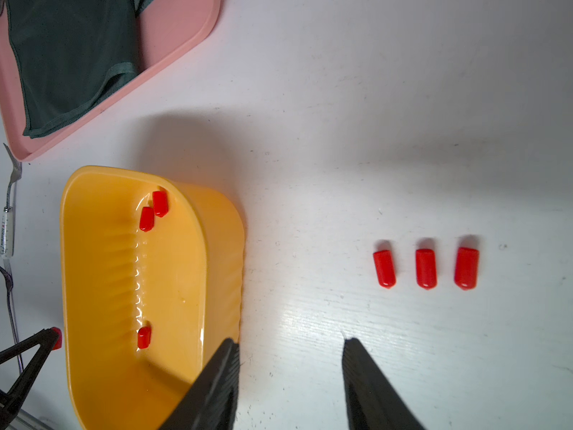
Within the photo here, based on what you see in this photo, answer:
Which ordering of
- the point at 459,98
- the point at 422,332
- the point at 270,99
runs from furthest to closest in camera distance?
the point at 270,99 > the point at 422,332 > the point at 459,98

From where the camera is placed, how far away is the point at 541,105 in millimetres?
132

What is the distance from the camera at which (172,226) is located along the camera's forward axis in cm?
24.4

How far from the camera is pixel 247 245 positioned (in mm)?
215

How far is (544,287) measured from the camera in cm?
13.9

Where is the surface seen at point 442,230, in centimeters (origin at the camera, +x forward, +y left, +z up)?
(15.6, -10.1, -0.9)

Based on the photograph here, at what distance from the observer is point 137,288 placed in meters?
0.27

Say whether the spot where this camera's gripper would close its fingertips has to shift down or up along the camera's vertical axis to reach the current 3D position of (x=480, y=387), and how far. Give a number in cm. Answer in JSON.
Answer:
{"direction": "down", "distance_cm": 5.5}

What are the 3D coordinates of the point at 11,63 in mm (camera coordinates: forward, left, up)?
(326, 373, 192)

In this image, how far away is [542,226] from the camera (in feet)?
0.45

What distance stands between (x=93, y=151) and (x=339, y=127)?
0.948ft

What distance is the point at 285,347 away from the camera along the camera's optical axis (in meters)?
0.21

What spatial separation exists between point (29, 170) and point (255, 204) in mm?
373

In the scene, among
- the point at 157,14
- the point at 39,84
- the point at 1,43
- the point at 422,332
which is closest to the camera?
the point at 422,332

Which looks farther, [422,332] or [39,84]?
[39,84]

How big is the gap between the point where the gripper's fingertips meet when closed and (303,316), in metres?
0.11

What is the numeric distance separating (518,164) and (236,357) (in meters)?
0.18

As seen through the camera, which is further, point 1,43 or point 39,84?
point 1,43

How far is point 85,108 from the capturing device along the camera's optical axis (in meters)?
0.27

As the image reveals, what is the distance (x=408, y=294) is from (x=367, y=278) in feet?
0.09

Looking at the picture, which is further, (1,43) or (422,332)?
(1,43)

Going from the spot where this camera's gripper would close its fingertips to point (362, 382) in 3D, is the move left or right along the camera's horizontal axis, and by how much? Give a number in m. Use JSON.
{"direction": "right", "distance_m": 0.022}

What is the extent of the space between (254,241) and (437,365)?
0.519 feet

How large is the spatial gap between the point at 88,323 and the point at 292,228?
222mm

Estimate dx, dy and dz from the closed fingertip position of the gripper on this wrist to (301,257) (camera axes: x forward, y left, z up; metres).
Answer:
(0.101, -0.011, 0.018)

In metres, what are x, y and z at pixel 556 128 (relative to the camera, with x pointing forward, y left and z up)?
(0.131, -0.148, 0.044)

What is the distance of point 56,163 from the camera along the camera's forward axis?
1.047ft
